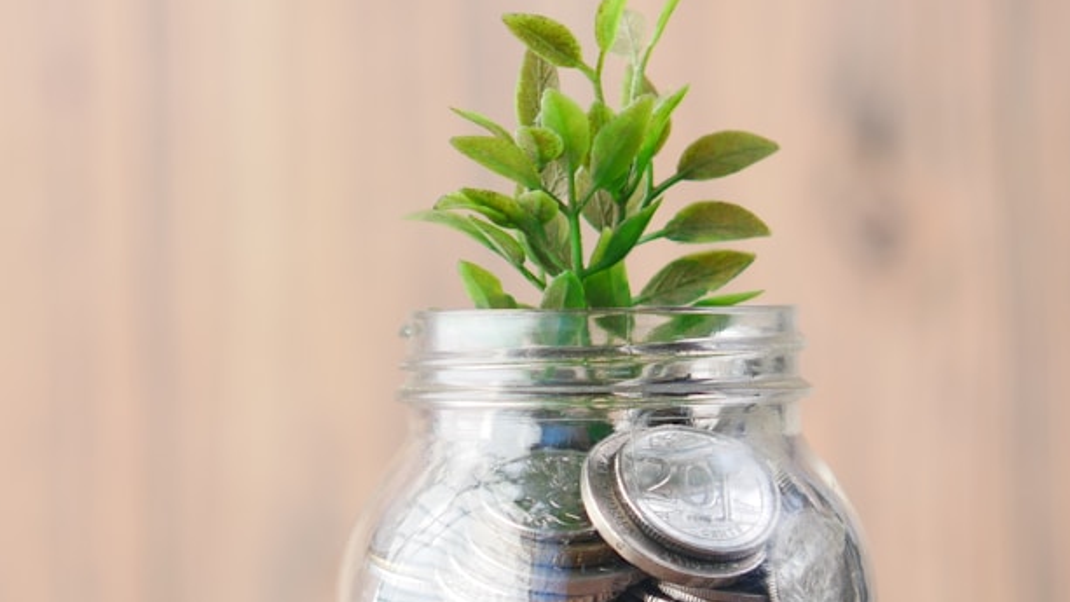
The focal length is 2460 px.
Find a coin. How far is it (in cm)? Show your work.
Location: (637, 533)
Opposite edges: (585, 475), (718, 585)
Apparent size = sqrt((718 - 585)^2 + (585 - 475)^2) = 173 px
Physical size ≈ 2.5 cm
Depth = focal length * physical size / apparent size = 2460 * 2.5 / 173 = 35.5 cm
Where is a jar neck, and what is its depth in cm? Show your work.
Location: (603, 362)
Opposite edges: (405, 362), (800, 353)
Apparent size = sqrt((800 - 405)^2 + (362 - 353)^2) = 395 px
Physical size ≈ 6.2 cm
Depth = focal length * physical size / apparent size = 2460 * 6.2 / 395 = 38.6 cm
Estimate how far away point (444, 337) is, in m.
0.393
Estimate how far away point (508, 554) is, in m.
0.371
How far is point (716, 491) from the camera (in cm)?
37.3
